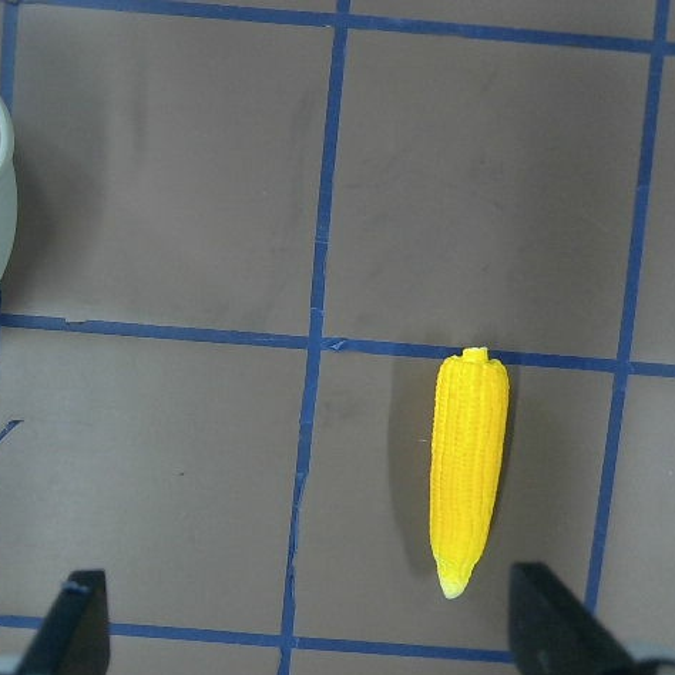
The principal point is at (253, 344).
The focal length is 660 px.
Measured from the gripper fingertips, where does the corn sit? Use centimetres and the camera axes x right, y down, z forward, and give x, y, z. Answer: (13.9, -2.9, 29.6)
